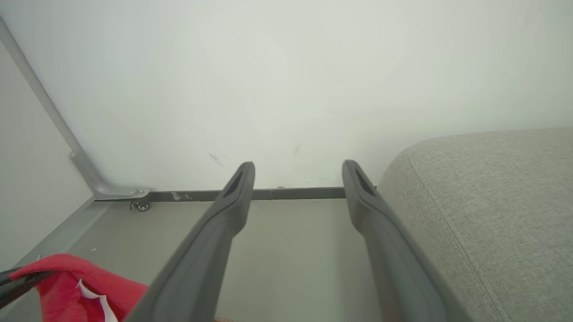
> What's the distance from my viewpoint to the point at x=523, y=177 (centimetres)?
23.0 centimetres
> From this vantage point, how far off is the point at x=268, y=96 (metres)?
0.580 metres
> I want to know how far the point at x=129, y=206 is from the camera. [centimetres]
85.0 centimetres
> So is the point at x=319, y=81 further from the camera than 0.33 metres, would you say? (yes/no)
yes
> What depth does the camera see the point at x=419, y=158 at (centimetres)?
32.3 centimetres
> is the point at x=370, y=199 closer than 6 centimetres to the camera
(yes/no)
no
